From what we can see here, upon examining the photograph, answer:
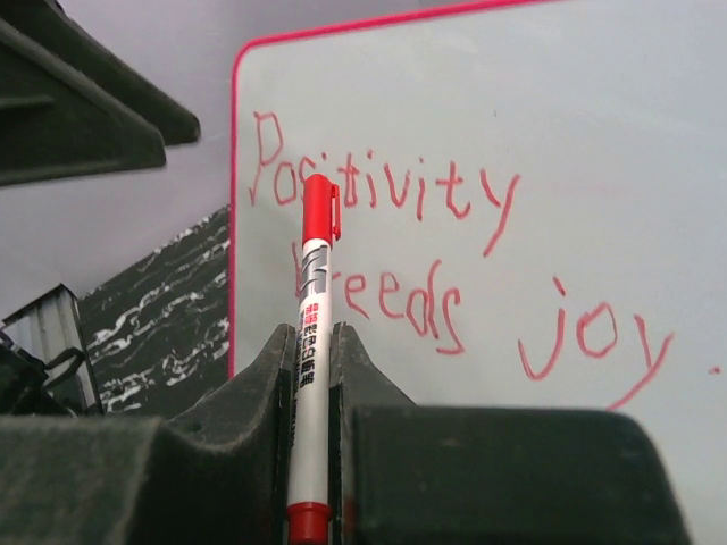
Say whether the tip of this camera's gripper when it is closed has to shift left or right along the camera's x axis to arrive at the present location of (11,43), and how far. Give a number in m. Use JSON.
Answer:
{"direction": "left", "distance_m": 0.086}

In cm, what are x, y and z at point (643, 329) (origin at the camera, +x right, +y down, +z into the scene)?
(13.4, 2.8, 24.0)

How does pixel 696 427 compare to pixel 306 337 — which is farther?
pixel 696 427

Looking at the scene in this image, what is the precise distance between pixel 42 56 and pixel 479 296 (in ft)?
0.747

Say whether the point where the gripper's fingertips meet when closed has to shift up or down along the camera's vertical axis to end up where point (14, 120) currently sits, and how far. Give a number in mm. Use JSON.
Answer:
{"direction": "up", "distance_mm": 65}

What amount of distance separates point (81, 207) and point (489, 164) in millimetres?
630

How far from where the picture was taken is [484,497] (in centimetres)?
3.1

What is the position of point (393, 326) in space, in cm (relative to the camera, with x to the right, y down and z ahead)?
(1.9, 3.4, 31.4)

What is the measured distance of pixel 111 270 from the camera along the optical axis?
74.9 centimetres

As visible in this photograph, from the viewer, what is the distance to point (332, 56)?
12.41 inches

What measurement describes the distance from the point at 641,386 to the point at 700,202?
0.090 m

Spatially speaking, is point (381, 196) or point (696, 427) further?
point (381, 196)

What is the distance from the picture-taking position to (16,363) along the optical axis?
41.3 cm

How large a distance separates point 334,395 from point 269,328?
289 millimetres

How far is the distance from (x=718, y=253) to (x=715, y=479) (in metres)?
0.105

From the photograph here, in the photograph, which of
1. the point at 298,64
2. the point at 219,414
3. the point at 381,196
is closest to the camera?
the point at 219,414

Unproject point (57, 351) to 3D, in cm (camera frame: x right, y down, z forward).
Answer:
(-39.3, 10.1, 61.1)

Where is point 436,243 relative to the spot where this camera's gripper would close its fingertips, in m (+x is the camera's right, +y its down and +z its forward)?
(0.057, -0.036, 0.143)

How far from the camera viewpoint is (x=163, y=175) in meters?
0.732

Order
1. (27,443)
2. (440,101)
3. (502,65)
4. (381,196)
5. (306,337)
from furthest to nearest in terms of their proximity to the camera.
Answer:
(381,196) > (440,101) > (502,65) > (306,337) > (27,443)

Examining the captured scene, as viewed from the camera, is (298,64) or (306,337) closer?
(306,337)

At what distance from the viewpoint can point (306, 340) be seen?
129 mm

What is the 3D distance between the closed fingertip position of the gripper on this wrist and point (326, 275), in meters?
0.023

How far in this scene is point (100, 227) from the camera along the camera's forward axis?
0.713 metres

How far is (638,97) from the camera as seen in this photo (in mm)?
231

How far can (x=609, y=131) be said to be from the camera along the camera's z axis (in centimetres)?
23.9

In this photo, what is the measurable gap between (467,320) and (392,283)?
5.3 cm
